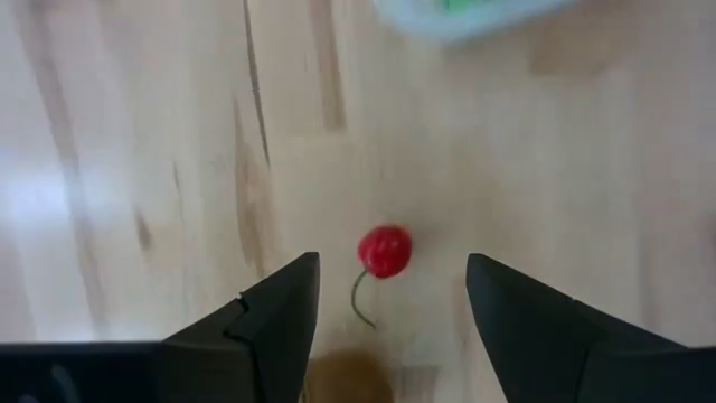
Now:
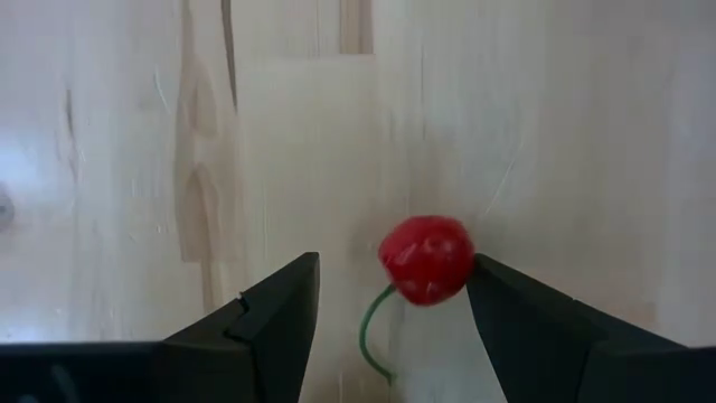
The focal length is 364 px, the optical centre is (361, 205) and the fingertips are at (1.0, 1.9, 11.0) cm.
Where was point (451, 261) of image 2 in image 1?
[398, 254]
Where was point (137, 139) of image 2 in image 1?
[214, 189]
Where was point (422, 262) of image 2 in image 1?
[381, 255]
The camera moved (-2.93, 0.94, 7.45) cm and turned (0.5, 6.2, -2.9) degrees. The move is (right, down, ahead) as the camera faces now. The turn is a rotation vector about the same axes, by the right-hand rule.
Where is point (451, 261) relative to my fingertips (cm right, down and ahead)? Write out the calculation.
In image 1: (398, 254)
Lens distortion: small
With the camera's turn undone = (398, 254) rotated by (-0.5, -6.2, 2.9) degrees = (356, 258)
Shift in x = 356 - 451 = -95 px
Pixels from centre = 356 - 361 = -5 px
Depth = (focal length * move right - pixels from centre * move ahead) / shift = (364 * (-2.93) - (-5) * 7.45) / (-95) = (-1066.52 - (-37.25)) / (-95) = -1029.27 / (-95) = 10.8 cm
Right of the camera = (x - centre x) * depth / focal length = (451 - 361) * 10.8 / 364 = 2.7 cm
Down from the camera = (y - centre y) * depth / focal length = (261 - 205) * 10.8 / 364 = 1.7 cm
From the fingertips = (right, down, depth) - fingertips = (2.7, 1.7, 10.8) - (1.0, 1.9, 11.0) = (1.7, -0.2, -0.2) cm
Between the fingers? yes
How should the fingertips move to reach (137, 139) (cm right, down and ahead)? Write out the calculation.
In image 1: (214, 189)
Lens distortion: small
With the camera's turn undone = (214, 189) rotated by (-0.5, -6.2, 2.9) degrees = (167, 183)
Shift in y = 183 - 139 = 44 px
Pixels from centre = 183 - 205 = -22 px
Depth = (focal length * move down - pixels from centre * move ahead) / shift = (364 * 0.94 - (-22) * 7.45) / 44 = (342.16 - (-163.9)) / 44 = 506.06 / 44 = 11.5 cm
Right of the camera = (x - centre x) * depth / focal length = (137 - 361) * 11.5 / 364 = -7.1 cm
Down from the camera = (y - centre y) * depth / focal length = (139 - 205) * 11.5 / 364 = -2.1 cm
From the fingertips = (right, down, depth) - fingertips = (-7.1, -2.1, 11.5) - (1.0, 1.9, 11.0) = (-8.1, -4.0, 0.5) cm
Between the fingers? no
